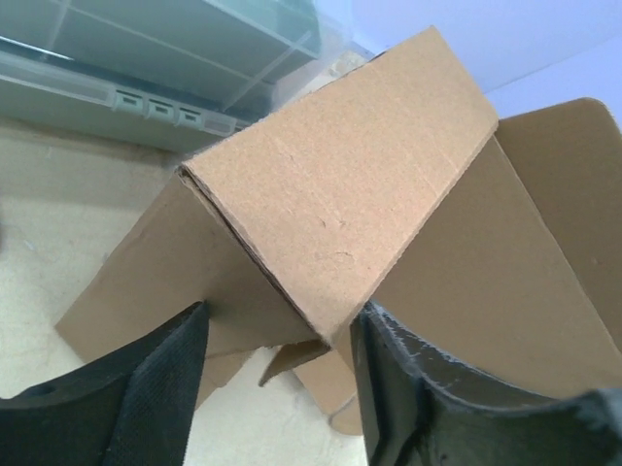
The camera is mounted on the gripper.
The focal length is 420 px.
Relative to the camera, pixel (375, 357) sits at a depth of 0.12 metres.
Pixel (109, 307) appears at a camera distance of 0.20 metres.
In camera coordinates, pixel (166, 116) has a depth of 0.27 metres.
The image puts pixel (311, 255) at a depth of 0.13 metres.
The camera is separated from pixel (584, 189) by 0.21 metres.
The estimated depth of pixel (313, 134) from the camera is 0.15 metres.
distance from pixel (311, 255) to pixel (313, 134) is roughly 0.04 metres
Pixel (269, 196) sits 0.13 metres from the camera.
